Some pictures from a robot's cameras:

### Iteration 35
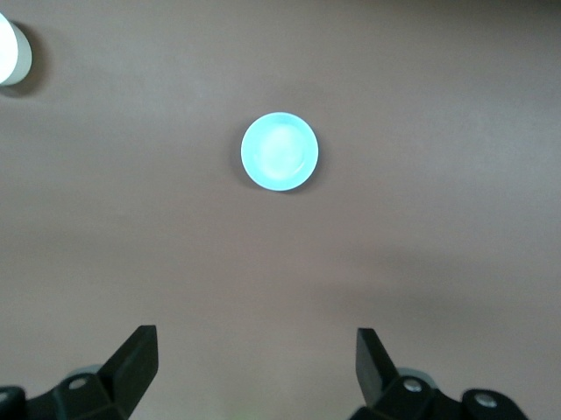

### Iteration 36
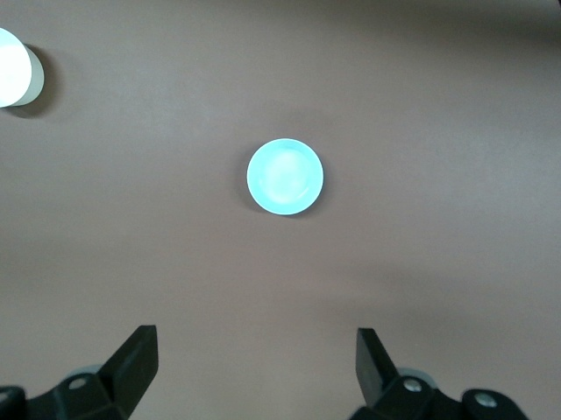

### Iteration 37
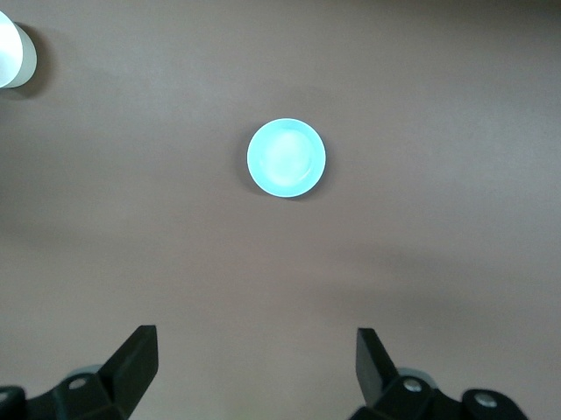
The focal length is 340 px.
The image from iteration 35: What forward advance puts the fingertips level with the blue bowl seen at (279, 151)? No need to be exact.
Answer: about 42cm
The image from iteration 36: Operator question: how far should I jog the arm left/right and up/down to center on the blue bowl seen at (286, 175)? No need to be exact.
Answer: 2cm to the right, 7cm up
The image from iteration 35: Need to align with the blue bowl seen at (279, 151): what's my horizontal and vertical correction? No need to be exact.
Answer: 1cm to the right, 11cm up
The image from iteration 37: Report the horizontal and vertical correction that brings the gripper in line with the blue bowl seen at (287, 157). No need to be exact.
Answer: 2cm to the right, 10cm up
